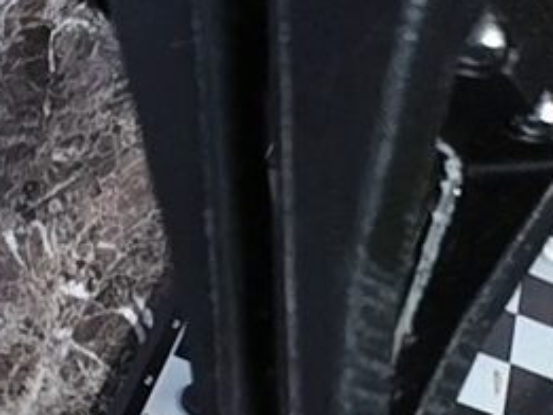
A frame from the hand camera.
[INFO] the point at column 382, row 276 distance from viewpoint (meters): 0.08
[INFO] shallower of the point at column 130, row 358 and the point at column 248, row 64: point at column 248, row 64
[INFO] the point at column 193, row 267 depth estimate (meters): 0.09
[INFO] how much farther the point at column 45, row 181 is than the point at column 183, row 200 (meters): 0.29
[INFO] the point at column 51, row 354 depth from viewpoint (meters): 0.32
